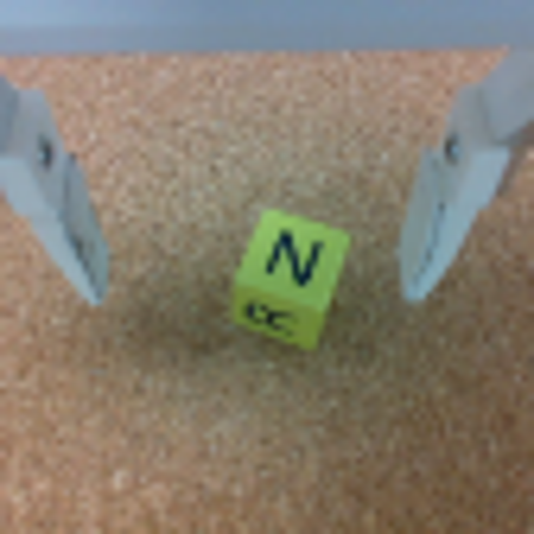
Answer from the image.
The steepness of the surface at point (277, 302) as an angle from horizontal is 82°.
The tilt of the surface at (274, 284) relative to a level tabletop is 4°.
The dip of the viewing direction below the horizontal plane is 60°.
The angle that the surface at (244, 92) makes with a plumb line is 90°.
